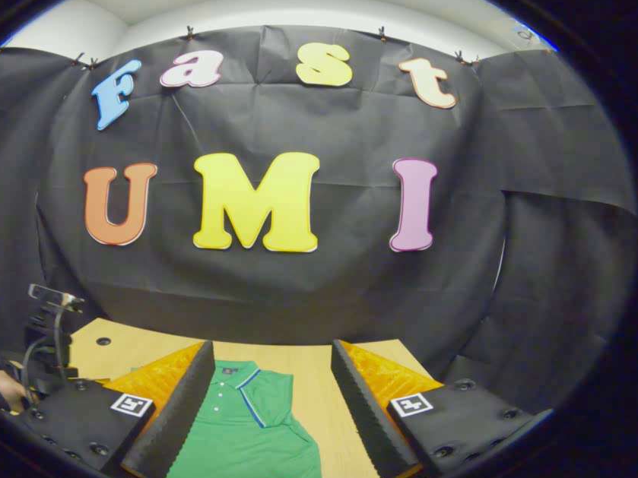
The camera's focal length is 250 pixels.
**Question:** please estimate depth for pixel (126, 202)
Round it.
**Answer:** 0.59 m

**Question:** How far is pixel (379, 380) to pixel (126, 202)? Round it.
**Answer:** 0.83 m

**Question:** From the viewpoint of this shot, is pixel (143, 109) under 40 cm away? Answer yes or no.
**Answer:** No

